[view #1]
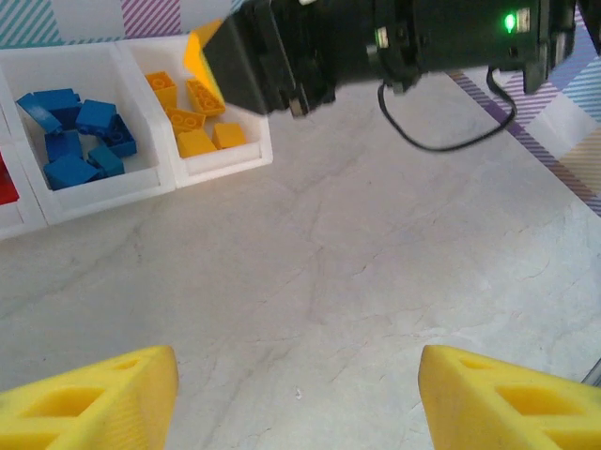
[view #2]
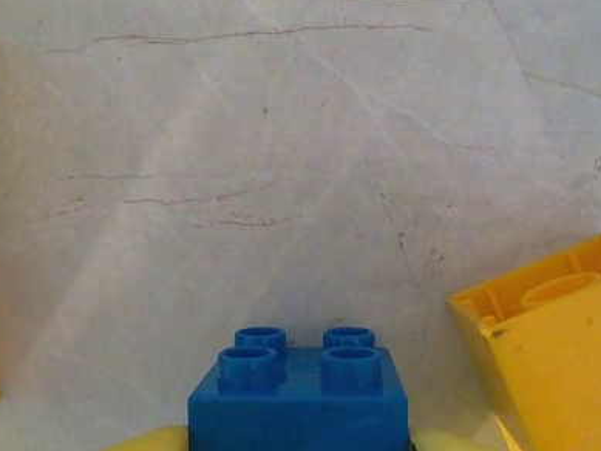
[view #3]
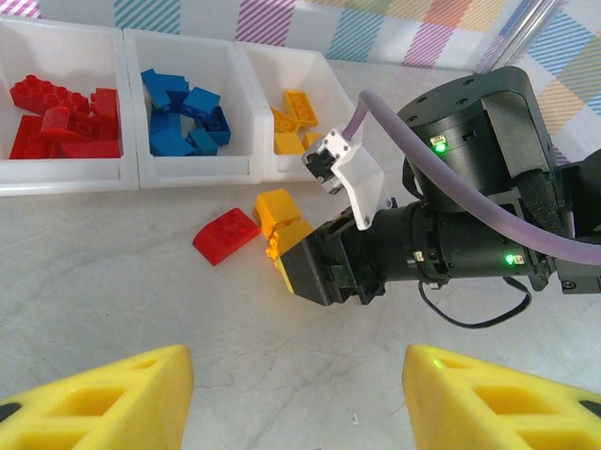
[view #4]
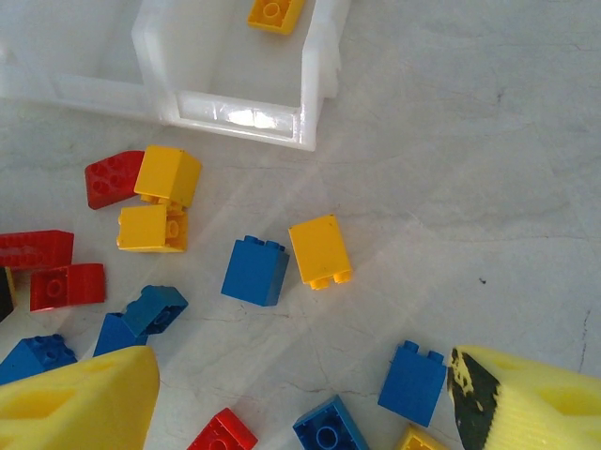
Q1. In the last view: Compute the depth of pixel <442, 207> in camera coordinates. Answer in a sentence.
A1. The camera sees pixel <442, 207> at a depth of 10 inches.

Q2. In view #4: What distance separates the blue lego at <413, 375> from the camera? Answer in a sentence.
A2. The blue lego at <413, 375> sits 9 inches from the camera.

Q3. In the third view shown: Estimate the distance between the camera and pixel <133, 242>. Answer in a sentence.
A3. The z-distance from the camera to pixel <133, 242> is 13 inches.

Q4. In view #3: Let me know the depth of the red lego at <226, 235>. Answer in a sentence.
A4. The red lego at <226, 235> lies at roughly 13 inches from the camera.

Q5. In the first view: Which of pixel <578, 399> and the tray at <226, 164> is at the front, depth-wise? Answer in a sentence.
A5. Comparing how far pixel <578, 399> and the tray at <226, 164> are from the camera, the nearer is pixel <578, 399>.

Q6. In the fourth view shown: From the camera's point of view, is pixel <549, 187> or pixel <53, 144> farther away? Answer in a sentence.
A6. Between pixel <53, 144> and pixel <549, 187>, the object deeper in the scene is pixel <53, 144>.

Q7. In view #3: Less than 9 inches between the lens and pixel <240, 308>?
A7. no

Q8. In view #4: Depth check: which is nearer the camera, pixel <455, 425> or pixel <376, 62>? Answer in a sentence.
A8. Weighing pixel <455, 425> against pixel <376, 62> for camera distance, the nearer is pixel <455, 425>.

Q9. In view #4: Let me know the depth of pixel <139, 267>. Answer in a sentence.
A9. The distance from the camera to pixel <139, 267> comes out to 12 inches.

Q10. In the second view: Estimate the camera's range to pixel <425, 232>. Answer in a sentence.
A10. In camera coordinates, pixel <425, 232> has a depth of 5 inches.

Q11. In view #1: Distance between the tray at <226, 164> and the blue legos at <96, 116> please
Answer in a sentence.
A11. The distance from the tray at <226, 164> to the blue legos at <96, 116> is 6 inches.

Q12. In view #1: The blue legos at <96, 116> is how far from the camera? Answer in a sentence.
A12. From the lens, the blue legos at <96, 116> is about 15 inches away.

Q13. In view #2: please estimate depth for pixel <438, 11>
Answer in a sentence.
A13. Measured from the camera, pixel <438, 11> is 4 inches away.

